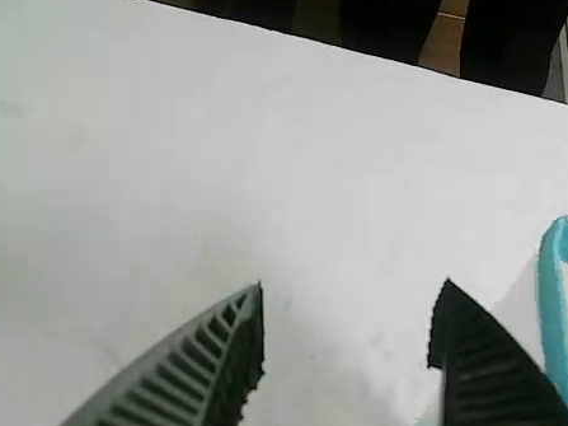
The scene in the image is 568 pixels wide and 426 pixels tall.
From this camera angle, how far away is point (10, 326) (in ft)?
1.158

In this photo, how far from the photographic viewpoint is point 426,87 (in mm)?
451

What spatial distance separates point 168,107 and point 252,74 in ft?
0.234

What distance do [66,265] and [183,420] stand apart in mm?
304

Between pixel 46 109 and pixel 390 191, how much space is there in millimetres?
260

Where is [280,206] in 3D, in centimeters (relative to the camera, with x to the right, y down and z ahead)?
(-0.3, -0.4, 39.7)

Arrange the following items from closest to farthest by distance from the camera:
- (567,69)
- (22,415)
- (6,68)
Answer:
1. (22,415)
2. (6,68)
3. (567,69)

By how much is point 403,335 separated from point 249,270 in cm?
10.5

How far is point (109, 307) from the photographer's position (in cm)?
36.0

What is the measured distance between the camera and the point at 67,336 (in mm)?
351

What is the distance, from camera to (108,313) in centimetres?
35.9

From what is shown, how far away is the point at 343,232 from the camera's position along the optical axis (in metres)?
0.390

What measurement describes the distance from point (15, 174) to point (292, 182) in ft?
0.629

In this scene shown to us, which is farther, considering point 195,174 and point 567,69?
point 567,69

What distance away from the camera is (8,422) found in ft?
1.080

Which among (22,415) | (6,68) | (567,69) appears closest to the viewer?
(22,415)

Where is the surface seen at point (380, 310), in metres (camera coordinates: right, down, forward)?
(0.061, 0.062, 0.366)

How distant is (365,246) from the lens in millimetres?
386

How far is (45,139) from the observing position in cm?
41.5

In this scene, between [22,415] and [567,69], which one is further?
[567,69]

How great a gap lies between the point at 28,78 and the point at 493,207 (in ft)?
1.178

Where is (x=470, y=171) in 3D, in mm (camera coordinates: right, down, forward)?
(136, -31, 416)

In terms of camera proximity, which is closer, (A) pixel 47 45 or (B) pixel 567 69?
(A) pixel 47 45
